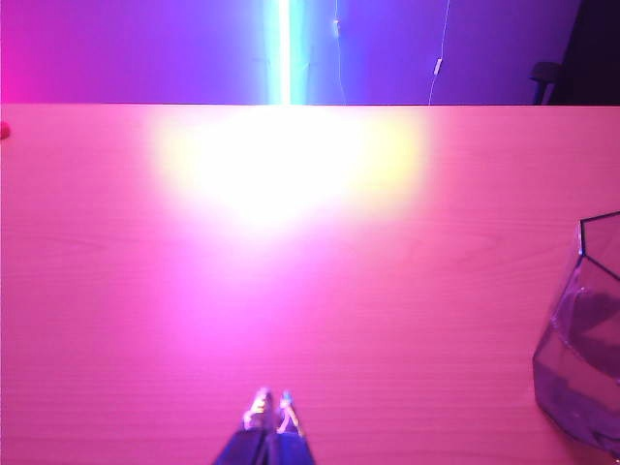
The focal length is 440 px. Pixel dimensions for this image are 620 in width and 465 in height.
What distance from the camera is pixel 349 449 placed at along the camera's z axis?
0.225 meters

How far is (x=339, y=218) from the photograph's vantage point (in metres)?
0.408

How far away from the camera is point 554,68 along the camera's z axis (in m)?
1.436

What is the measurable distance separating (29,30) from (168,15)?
50.0 centimetres

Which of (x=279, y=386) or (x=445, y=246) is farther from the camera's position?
(x=445, y=246)

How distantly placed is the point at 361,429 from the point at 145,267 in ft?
0.678

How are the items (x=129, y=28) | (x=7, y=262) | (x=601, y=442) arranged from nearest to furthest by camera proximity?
1. (x=601, y=442)
2. (x=7, y=262)
3. (x=129, y=28)

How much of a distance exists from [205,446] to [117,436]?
1.83 inches

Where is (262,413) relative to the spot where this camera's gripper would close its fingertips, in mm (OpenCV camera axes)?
(-2, -1, -4)

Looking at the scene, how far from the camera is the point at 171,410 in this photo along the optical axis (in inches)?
9.51

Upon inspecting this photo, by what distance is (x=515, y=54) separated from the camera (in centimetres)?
171.0

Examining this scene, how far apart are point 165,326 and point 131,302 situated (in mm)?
38

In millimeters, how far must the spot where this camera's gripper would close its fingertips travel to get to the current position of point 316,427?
155

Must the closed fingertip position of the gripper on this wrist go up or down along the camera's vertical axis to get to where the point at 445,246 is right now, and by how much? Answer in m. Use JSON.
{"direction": "up", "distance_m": 0.027}

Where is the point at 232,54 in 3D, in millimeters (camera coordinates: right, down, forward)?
(-326, -676, 1667)

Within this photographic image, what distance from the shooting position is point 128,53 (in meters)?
1.644

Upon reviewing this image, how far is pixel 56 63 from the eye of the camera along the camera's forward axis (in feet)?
5.400

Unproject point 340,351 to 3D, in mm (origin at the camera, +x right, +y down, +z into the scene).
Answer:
(14, 74, 279)

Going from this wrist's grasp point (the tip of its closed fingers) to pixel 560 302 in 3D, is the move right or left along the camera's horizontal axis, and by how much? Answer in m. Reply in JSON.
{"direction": "right", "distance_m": 0.127}

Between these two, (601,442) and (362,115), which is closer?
(601,442)

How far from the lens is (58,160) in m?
0.503

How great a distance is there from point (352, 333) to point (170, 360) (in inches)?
4.55

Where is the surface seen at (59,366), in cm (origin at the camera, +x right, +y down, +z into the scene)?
(-15.4, 7.9, 26.4)

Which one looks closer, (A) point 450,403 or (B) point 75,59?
(A) point 450,403

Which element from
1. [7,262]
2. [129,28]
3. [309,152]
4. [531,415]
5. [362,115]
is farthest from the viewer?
[129,28]

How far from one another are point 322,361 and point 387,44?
5.373 feet

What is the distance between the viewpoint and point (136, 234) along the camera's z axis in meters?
0.381
